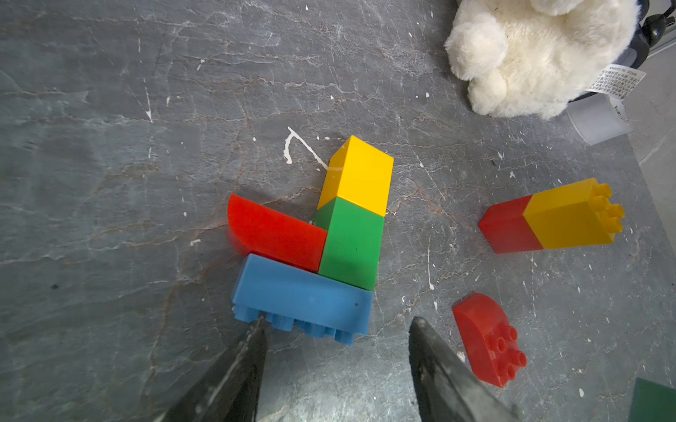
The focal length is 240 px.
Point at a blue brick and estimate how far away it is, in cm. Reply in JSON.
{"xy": [327, 305], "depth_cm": 10.9}
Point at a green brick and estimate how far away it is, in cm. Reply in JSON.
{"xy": [350, 257], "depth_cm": 12.1}
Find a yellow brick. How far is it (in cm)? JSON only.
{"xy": [360, 166], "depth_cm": 13.7}
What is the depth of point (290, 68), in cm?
17.3
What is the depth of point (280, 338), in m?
0.126
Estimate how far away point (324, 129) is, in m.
0.172
